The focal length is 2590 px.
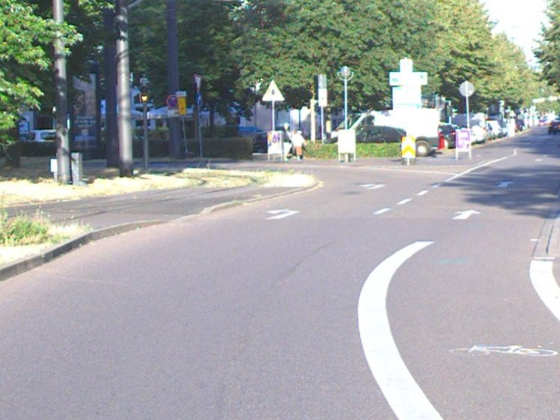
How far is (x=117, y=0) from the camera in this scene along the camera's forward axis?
220 feet

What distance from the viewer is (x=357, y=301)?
23.2 metres

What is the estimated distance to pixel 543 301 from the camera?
76.2 ft

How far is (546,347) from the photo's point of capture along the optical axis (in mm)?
18856

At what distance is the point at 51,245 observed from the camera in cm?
2937

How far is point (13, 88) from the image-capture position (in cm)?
5824

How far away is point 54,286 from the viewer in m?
24.5

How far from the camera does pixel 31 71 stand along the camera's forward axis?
57.0 meters

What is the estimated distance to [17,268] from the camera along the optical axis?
2591 cm
